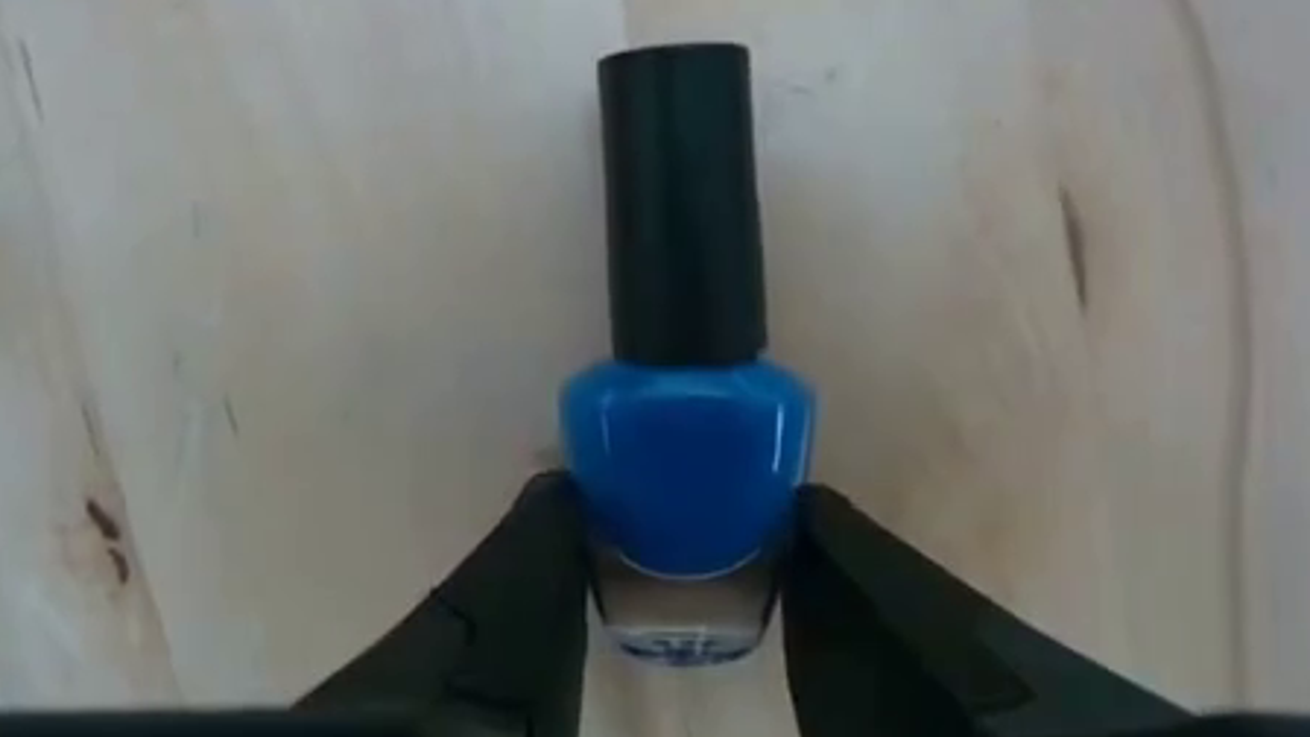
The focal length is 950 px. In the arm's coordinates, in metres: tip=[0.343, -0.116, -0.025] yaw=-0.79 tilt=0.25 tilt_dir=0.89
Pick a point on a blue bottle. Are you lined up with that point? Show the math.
Blue bottle: at (688, 416)
Going straight down, the gripper lands at: (686, 516)
Error right in the picture ~ -0.002 m
Error up in the picture ~ 0.016 m
Picture right, in the arm's axes = (cos(yaw), sin(yaw)) = (cos(-0.79), sin(-0.79)) = (0.704, -0.710)
Picture up, in the arm's axes = (-sin(yaw), cos(yaw)) = (0.710, 0.704)
Move = error right * picture right + error up * picture up = -0.002 * (0.704, -0.710) + 0.016 * (0.710, 0.704) = (0.010, 0.013) m
Target = tip + move = (0.343, -0.116) + (0.010, 0.013) = (0.353, -0.103) m
Length of the move = sqrt(0.010**2 + 0.013**2) = 0.016 m
Lined up (within 0.02 m)? 0.016 < 0.02, so yes
